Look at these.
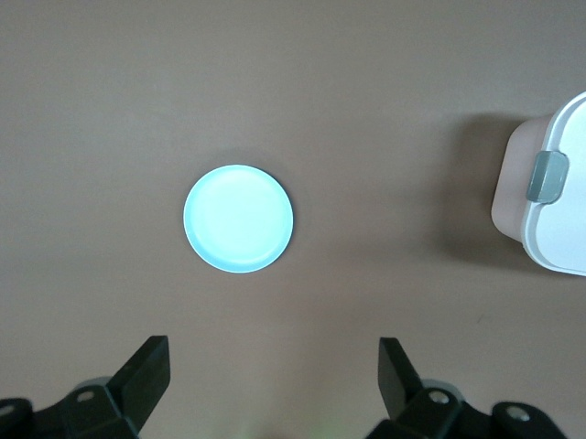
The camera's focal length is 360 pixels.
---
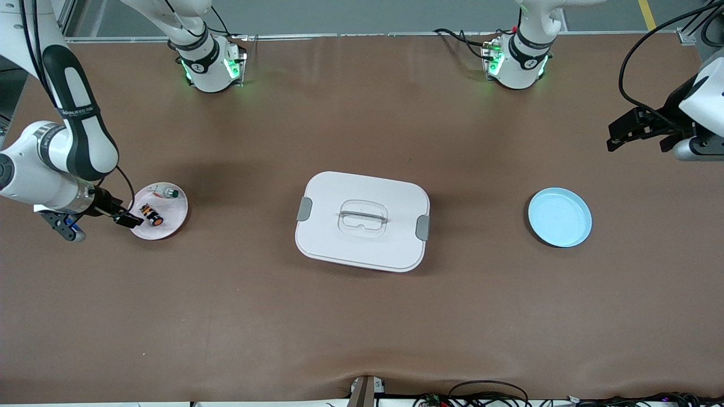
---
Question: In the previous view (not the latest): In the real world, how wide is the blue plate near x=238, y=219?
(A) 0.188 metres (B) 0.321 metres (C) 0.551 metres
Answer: A

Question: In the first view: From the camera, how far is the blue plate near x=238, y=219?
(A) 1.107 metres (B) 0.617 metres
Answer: B

